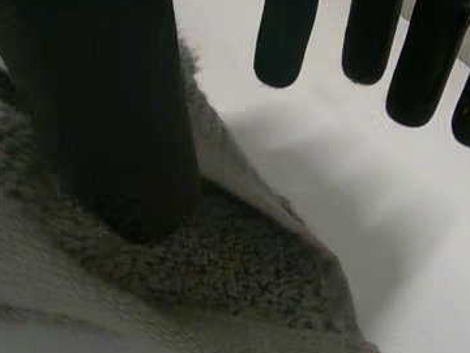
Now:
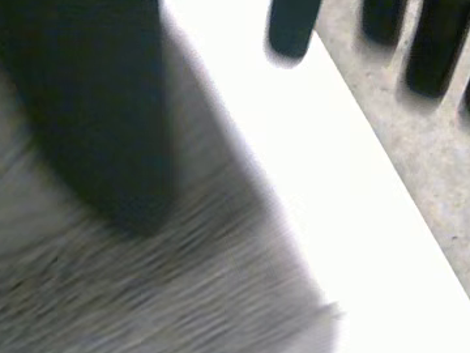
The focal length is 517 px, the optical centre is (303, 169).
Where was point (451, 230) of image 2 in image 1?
out of view
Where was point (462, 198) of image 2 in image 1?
out of view
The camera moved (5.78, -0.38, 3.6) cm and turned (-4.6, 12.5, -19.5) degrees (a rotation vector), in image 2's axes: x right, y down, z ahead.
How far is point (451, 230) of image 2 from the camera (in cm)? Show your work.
In image 1: out of view, so can't triangulate
Depth by eye ≈ 52.4 cm
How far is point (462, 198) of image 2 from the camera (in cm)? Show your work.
In image 1: out of view, so can't triangulate
Depth by eye ≈ 51.5 cm
